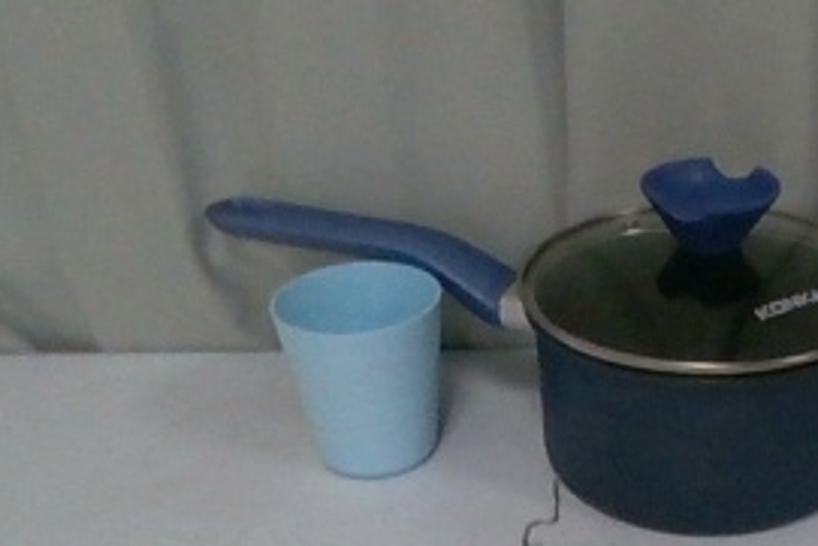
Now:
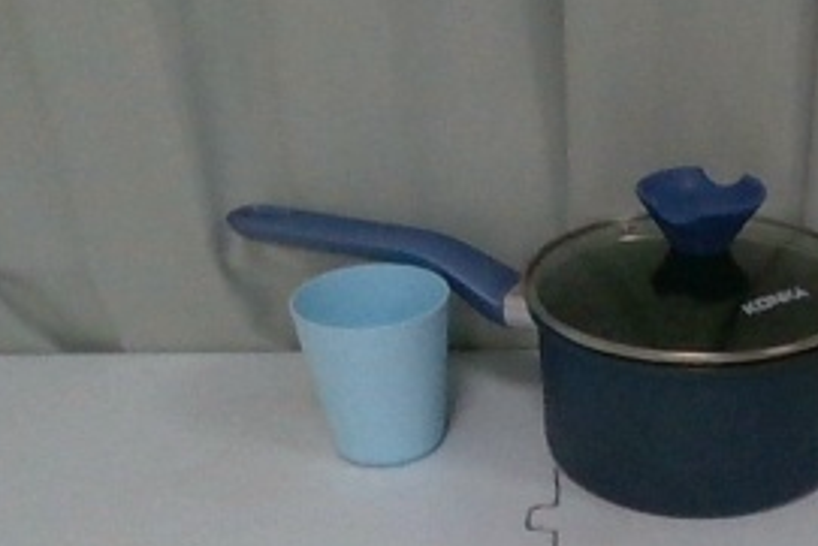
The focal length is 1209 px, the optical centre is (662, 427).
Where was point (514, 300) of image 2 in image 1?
[510, 301]
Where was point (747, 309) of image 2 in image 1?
[760, 314]
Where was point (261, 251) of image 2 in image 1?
[242, 247]
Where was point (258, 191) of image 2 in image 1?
[238, 182]
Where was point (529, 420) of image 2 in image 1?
[527, 427]
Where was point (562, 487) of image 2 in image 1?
[563, 500]
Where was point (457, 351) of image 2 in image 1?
[450, 351]
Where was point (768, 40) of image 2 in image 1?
[782, 22]
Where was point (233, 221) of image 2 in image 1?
[212, 216]
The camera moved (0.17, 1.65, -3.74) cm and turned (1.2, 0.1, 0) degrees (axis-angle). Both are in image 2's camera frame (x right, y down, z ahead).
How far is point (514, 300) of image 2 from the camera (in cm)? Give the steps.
In image 1: (510, 301)
Lens distortion: small
Without the rotation = (510, 301) rotated by (-1.2, -0.1, 0) degrees = (508, 327)
Shift in y = 327 - 300 = 27 px
Pixels from centre = 327 - 427 = -100 px
Depth = (focal length * move down - pixels from centre * move ahead) / shift = (1209 * 1.65 - (-100) * (-3.74)) / 27 = (1994.85 - 374) / 27 = 1620.85 / 27 = 60.0 cm
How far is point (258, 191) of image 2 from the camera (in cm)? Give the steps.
In image 1: (238, 182)
Lens distortion: small
Without the rotation = (238, 182) rotated by (-1.2, -0.1, 0) degrees = (237, 208)
Shift in x = 237 - 258 = -21 px
Pixels from centre = 237 - 662 = -425 px
Depth = (focal length * move right - pixels from centre * move ahead) / shift = (1209 * 0.17 - (-425) * (-3.74)) / (-21) = (205.53 - 1589.5) / (-21) = -1383.97 / (-21) = 65.9 cm
